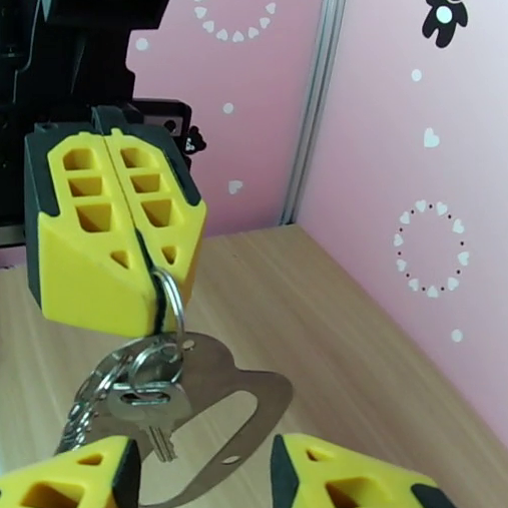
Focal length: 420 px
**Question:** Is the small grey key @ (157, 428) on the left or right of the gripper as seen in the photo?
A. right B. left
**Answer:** B. left

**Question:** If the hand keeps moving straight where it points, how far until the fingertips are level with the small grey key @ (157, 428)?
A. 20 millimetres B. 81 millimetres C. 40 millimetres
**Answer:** A. 20 millimetres

